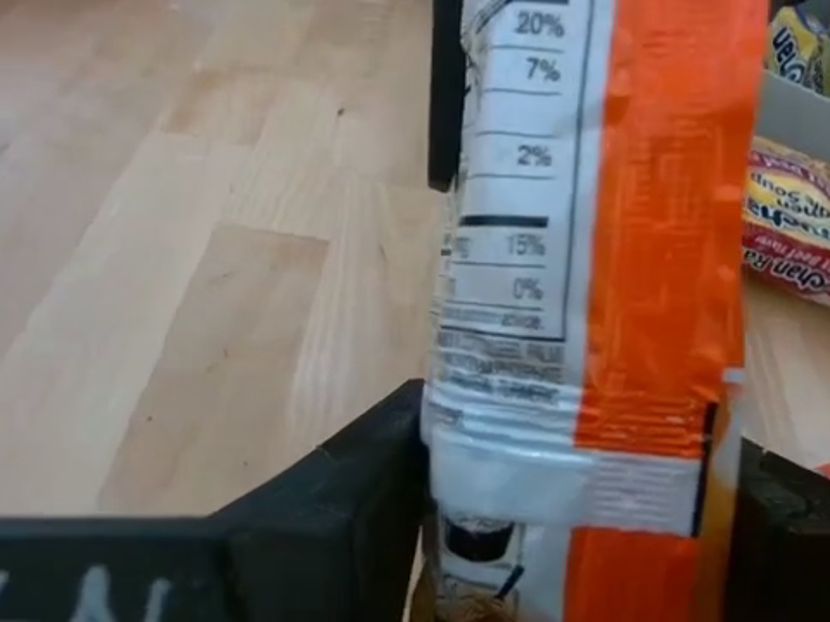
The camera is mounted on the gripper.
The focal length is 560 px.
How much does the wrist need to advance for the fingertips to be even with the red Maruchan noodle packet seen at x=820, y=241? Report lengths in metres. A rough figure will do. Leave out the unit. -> 0.16
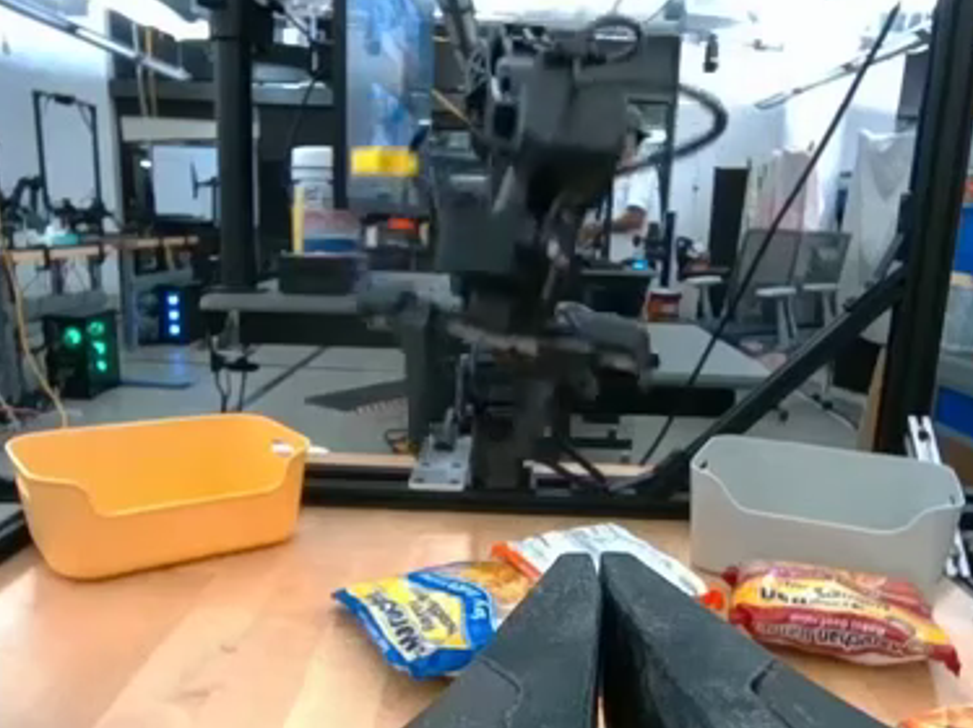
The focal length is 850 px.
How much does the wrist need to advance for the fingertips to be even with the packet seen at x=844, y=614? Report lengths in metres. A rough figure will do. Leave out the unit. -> 0.35
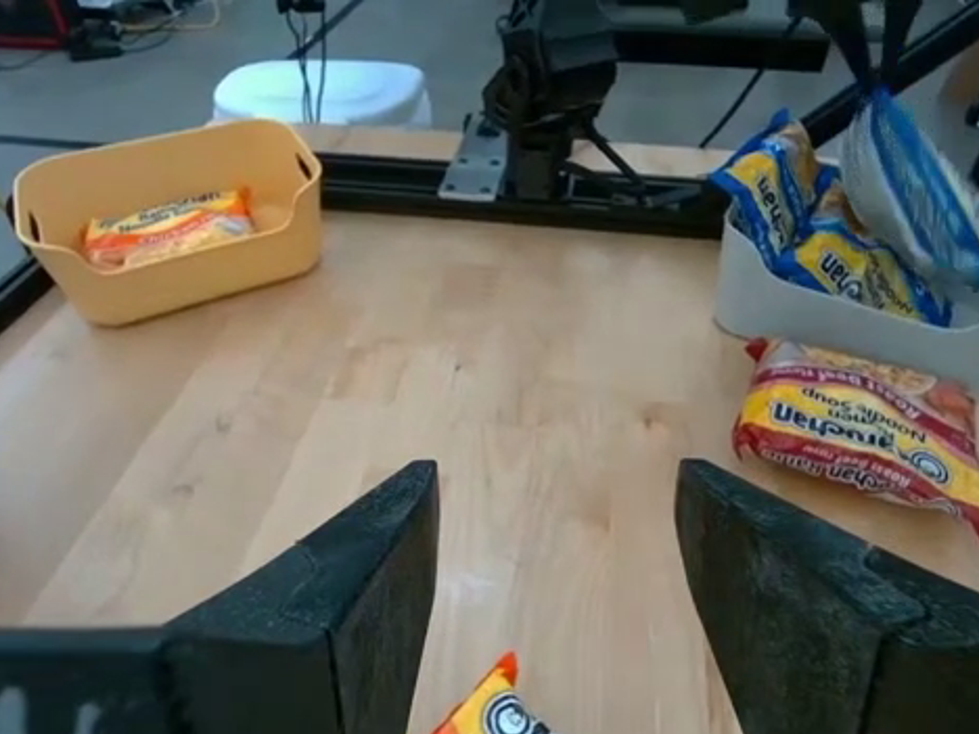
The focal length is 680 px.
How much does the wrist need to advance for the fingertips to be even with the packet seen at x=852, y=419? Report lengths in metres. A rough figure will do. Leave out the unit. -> 0.25
